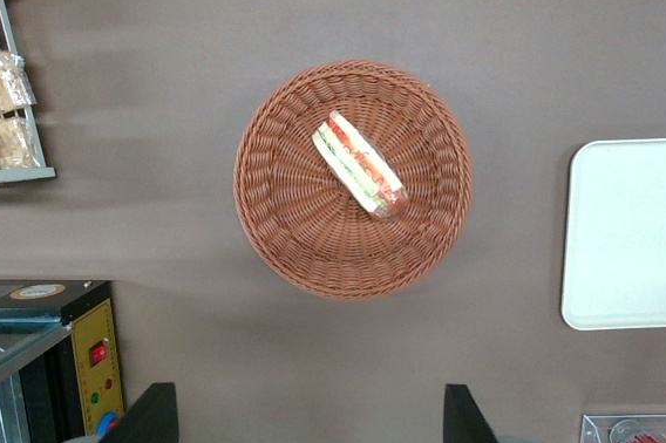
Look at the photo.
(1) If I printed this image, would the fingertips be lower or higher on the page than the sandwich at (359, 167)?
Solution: lower
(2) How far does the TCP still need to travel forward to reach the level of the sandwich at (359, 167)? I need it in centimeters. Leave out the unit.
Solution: 35.8
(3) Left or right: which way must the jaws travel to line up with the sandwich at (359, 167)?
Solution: right
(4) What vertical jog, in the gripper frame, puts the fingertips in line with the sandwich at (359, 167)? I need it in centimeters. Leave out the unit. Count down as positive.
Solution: -8.1
